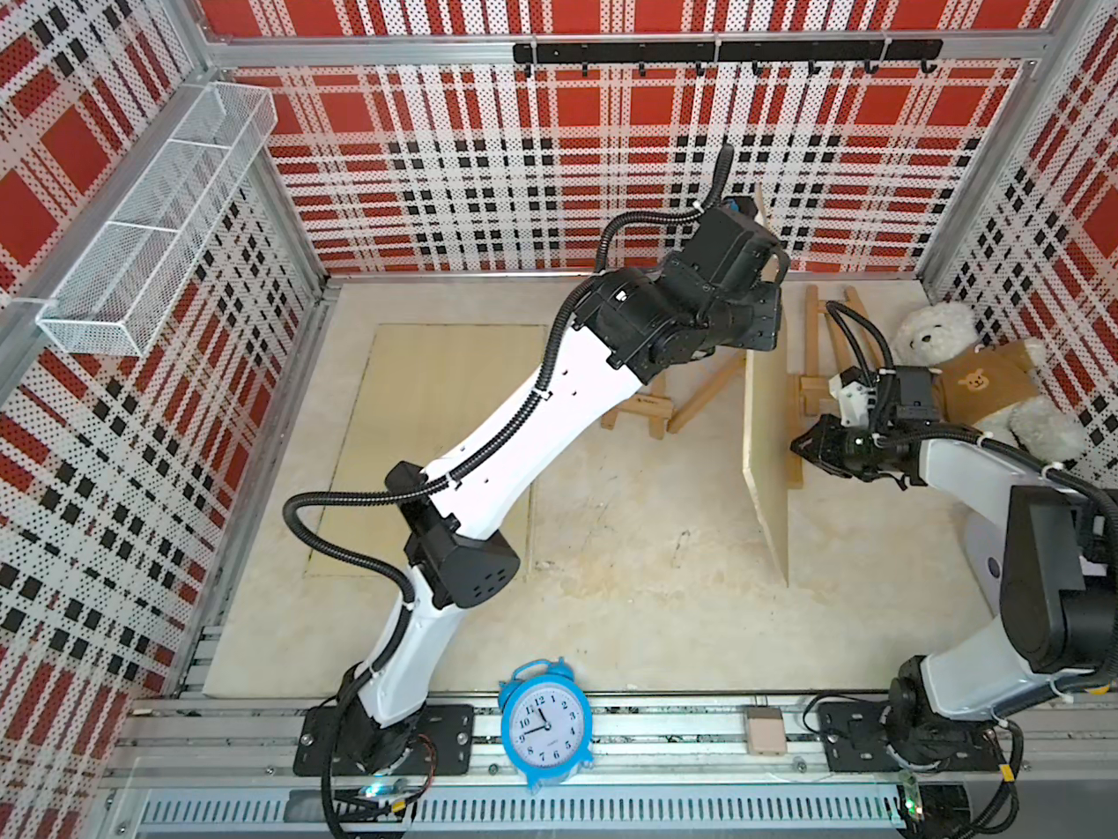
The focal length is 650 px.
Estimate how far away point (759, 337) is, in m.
0.624
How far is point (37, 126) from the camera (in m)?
0.655
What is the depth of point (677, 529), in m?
0.921
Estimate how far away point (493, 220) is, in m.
1.193
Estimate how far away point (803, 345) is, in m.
1.134
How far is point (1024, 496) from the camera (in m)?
0.486
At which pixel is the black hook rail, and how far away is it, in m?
(638, 52), 0.896 m
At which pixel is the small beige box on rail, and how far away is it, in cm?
(764, 731), 74.0 cm
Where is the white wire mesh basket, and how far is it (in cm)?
(116, 300), 69.2 cm
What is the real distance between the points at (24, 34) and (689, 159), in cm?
86.1
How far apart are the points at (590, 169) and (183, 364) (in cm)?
68.1
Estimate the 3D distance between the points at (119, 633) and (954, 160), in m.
1.369
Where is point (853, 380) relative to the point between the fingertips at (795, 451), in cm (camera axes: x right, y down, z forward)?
6.0, -10.8, -6.3
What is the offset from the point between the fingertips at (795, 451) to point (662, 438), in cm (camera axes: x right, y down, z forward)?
-18.6, -0.9, 6.7
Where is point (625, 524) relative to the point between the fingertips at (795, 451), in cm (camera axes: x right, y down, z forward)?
-24.9, 10.2, -1.7
